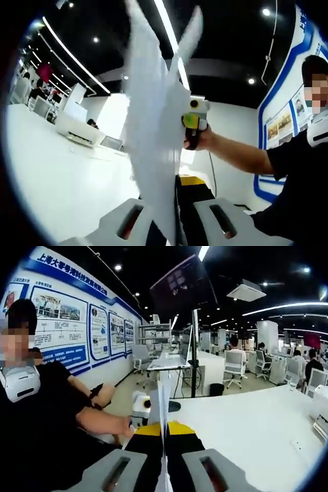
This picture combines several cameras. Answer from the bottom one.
Give me the range from the camera to pixel (115, 413). Use metres. Number only.
1.65
What depth does the camera see the counter located at (250, 418) at, in metres? Number only.
0.33
How much distance separates the camera from pixel (248, 333), in metres? Number only.
3.60
Would you say pixel (137, 385) sits under 4.2 meters away from the camera? Yes or no?
yes
